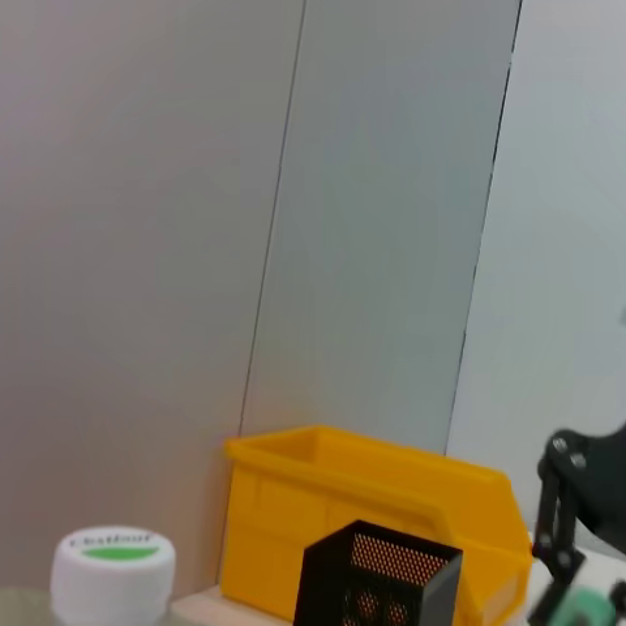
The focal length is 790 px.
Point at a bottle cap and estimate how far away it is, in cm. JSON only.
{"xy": [112, 574], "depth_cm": 20.9}
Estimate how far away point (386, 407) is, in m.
0.85
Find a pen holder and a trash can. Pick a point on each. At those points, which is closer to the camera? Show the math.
Pen holder: at (373, 582), depth ≈ 42.3 cm
Trash can: at (381, 497), depth ≈ 55.0 cm
Compare the depths: 42.3 < 55.0
Answer: pen holder
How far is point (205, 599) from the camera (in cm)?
61.5
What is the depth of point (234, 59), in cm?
56.3
